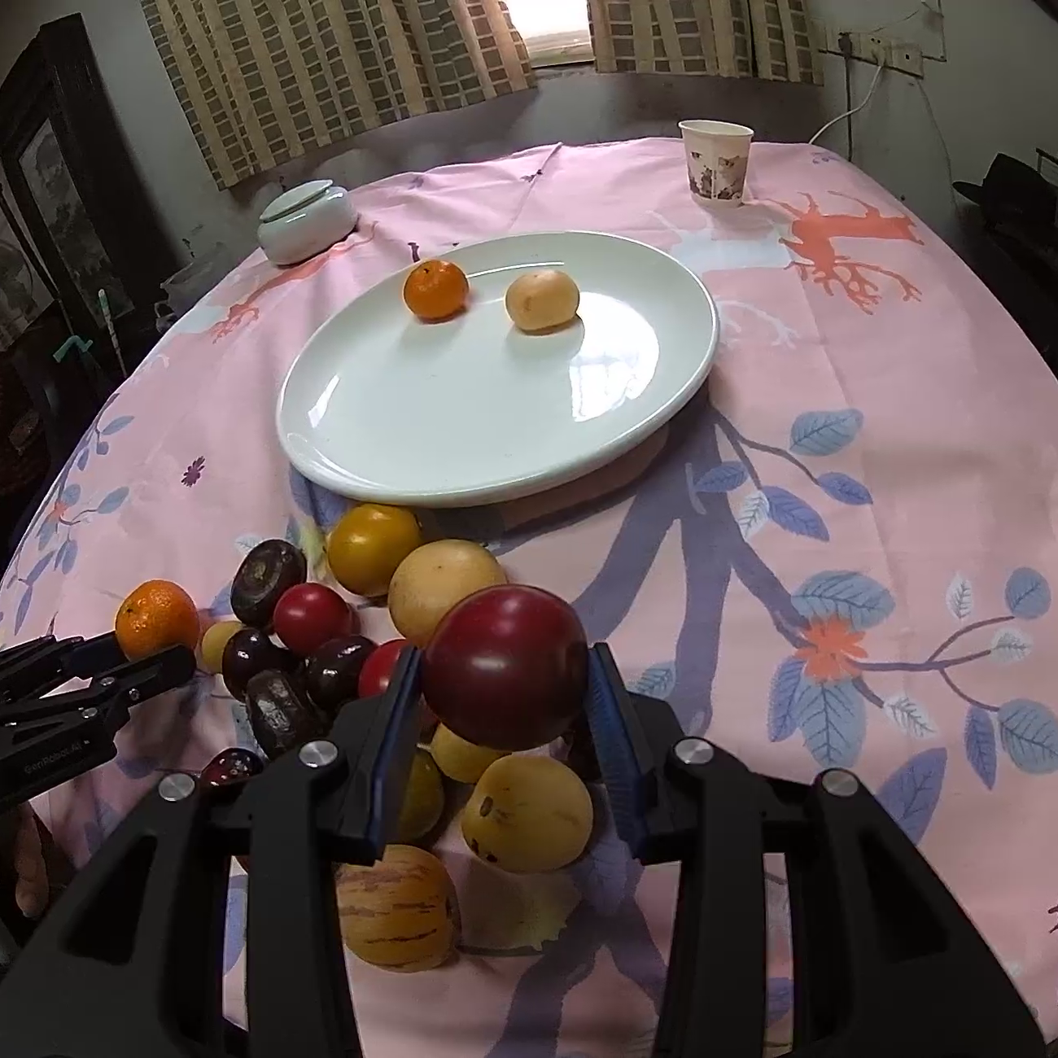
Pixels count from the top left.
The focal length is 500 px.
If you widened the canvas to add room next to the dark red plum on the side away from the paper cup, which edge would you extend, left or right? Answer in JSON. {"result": "left"}
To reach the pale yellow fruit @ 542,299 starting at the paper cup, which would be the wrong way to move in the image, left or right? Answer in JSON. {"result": "right"}
